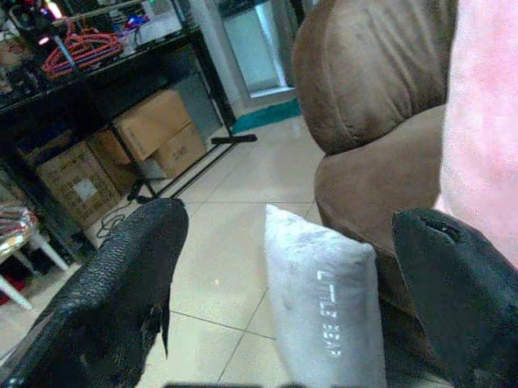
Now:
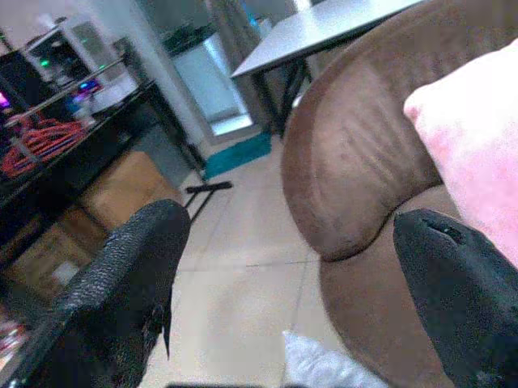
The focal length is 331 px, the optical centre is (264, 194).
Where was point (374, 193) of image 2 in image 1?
[387, 88]
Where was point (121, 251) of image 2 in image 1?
on the gripper
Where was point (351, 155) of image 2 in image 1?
[368, 38]
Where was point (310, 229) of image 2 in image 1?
[312, 105]
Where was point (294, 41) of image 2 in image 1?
out of view
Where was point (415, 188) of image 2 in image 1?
[433, 98]
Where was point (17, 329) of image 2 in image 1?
[30, 216]
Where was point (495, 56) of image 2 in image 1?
out of view
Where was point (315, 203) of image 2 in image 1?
[321, 74]
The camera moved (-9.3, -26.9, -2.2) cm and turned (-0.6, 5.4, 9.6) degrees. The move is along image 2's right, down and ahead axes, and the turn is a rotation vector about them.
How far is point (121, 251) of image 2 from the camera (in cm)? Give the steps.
In image 1: it moves with the camera, so can't triangulate
Estimated depth ≈ 6.8 cm
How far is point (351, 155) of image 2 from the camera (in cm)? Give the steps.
In image 1: (368, 38)
Lens distortion: small
With the camera's turn undone = (368, 38) rotated by (0.6, -5.4, -9.6) degrees = (308, 25)
Disparity in y = 25 - 155 = -130 px
Pixels from centre = 25 - 194 = -169 px
Depth = (focal length × move down - pixels from centre × move ahead) / disparity = (331 × (-26.9) - (-169) × (-2.2)) / (-130) = (-8903.9 - 371.8) / (-130) = -9275.7 / (-130) = 71.4 cm
